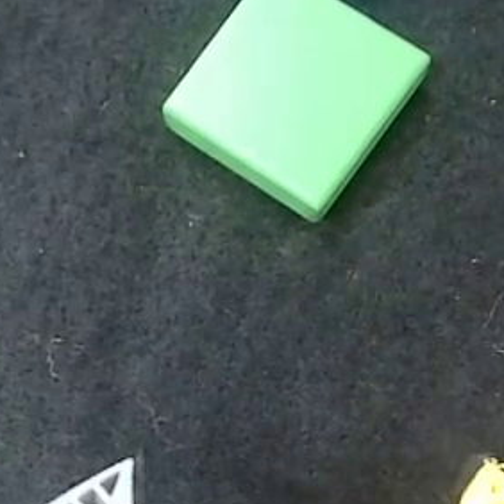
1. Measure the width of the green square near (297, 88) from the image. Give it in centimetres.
approx. 3.6 cm
